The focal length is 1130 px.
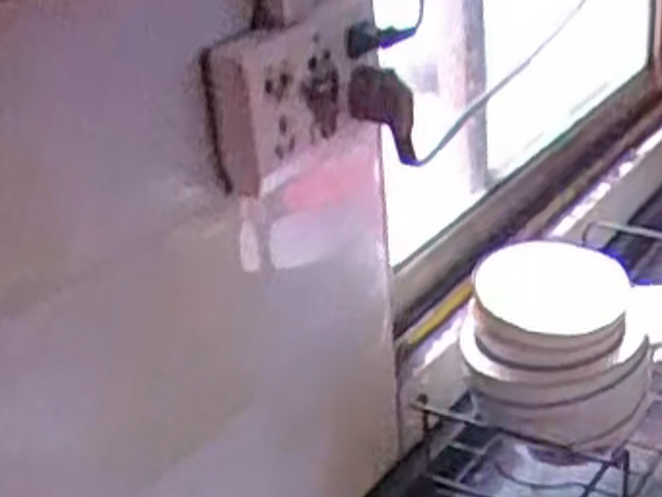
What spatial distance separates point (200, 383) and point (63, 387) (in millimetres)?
108

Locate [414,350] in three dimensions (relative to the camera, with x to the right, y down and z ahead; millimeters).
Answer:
(67, 82, 902)

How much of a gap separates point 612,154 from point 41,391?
2.012ft

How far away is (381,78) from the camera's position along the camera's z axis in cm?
68.2

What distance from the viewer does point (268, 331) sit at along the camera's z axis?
0.842 m

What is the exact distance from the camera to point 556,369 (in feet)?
2.562

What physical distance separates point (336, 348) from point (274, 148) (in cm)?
26.2

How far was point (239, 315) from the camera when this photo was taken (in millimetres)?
828

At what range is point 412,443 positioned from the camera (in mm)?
903

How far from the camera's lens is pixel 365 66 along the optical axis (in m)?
0.684

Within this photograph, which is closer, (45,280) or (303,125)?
(303,125)

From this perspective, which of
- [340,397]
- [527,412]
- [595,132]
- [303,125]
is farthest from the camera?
[595,132]

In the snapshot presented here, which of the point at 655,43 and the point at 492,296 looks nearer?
the point at 492,296

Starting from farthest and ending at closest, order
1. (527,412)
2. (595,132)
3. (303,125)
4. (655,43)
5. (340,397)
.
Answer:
(655,43) > (595,132) > (340,397) > (527,412) > (303,125)

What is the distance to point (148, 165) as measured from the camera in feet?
2.405

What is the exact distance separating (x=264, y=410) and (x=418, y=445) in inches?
5.19

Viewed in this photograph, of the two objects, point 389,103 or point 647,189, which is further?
point 647,189

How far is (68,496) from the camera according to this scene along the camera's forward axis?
88.1cm

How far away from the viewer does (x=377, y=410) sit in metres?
0.892

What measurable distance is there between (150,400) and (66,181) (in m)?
0.190

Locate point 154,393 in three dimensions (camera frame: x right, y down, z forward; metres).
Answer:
(-0.134, 0.110, 0.851)

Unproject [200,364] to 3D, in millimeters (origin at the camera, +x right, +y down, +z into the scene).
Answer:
(-98, 87, 843)

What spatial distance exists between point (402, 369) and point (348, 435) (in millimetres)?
68
